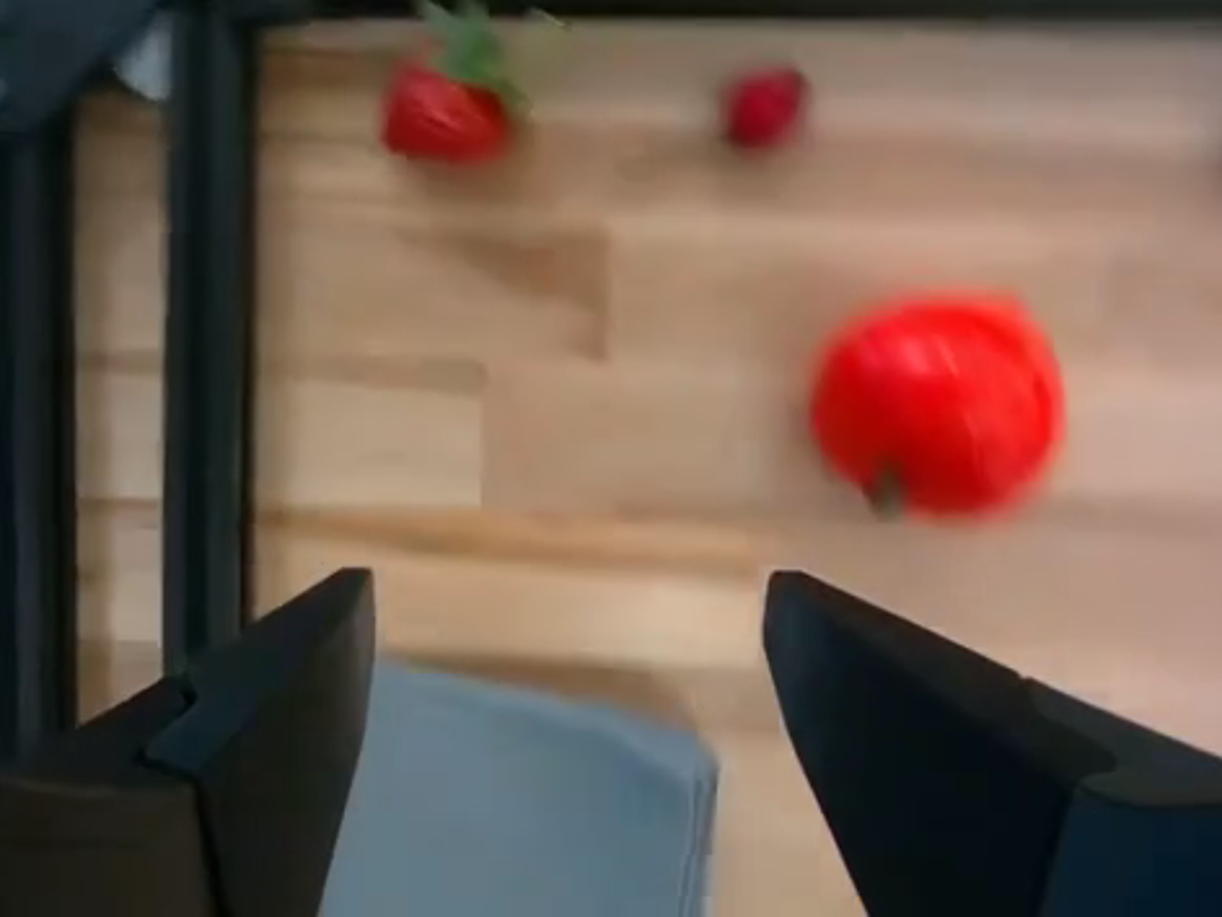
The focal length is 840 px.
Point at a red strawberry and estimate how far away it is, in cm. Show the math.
Pixel: (767, 91)
Edges: (726, 108), (801, 108)
Size in pixels = 801 - 726 = 75 px
Actual size ≈ 2.1 cm
Depth = focal length × actual size / size in pixels = 840 × 2.1 / 75 = 23.5 cm
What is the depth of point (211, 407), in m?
0.23
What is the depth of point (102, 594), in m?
0.25
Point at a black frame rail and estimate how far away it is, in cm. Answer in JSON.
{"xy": [42, 34], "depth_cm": 21.8}
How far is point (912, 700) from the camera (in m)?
0.07
